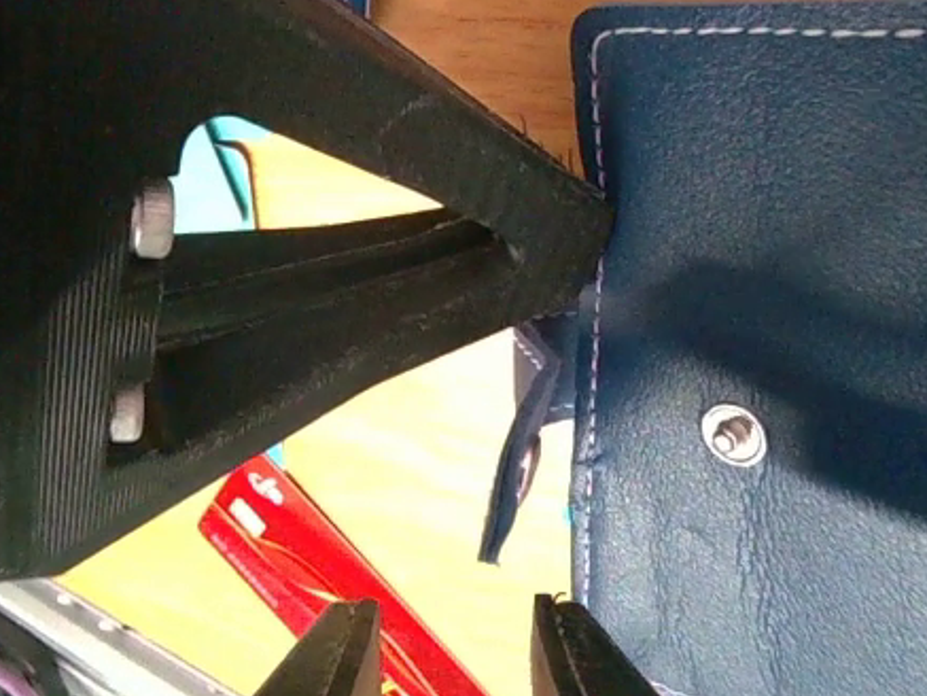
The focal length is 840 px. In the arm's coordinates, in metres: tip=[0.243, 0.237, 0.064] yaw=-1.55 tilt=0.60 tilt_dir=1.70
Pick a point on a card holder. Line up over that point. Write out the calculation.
Card holder: pixel (872, 196)
Spot straight below the gripper: (602, 474)
Gap right in the image ≈ 0.026 m
Gap up in the image ≈ 0.048 m
Image right, in the arm's axes = (cos(yaw), sin(yaw)) = (cos(-1.55), sin(-1.55)) = (0.021, -1.000)
Image up, in the arm's axes = (-sin(yaw), cos(yaw)) = (1.000, 0.021)
Move = gap right × image right + gap up × image up = 0.026 × (0.021, -1.000) + 0.048 × (1.000, 0.021) = (0.049, -0.025) m
New position = tip + move = (0.243, 0.237) + (0.049, -0.025) = (0.292, 0.212) m
Distance to move = √(0.049² + (-0.025)²) = 0.055 m
Lined up already (within 0.02 m)? 0.055 ≥ 0.02, so no
